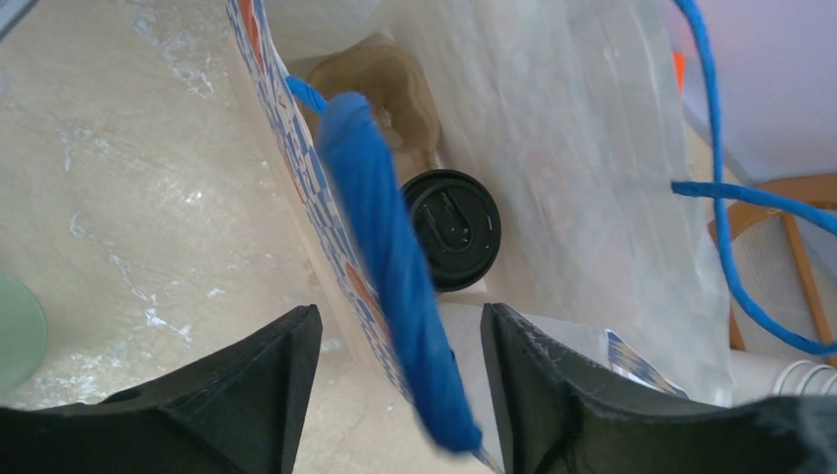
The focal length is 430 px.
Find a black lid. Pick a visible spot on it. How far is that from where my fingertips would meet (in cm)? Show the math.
Where the fingertips would meet: pixel (402, 312), depth ~ 14.8 cm
Black lid: pixel (451, 207), depth ~ 30.5 cm
Ahead = object depth - fingertip depth = 30.5 - 14.8 = 15.7 cm
Right of the fingertips ~ 2.7 cm
Down from the fingertips ~ -4.9 cm
Straight-line distance = sqrt(ahead**2 + right**2 + down**2) = sqrt(15.7**2 + 2.7**2 + (-4.9)**2) = 16.7 cm
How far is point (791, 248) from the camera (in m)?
0.59
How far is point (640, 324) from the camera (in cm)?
21.3
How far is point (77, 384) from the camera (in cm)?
31.9
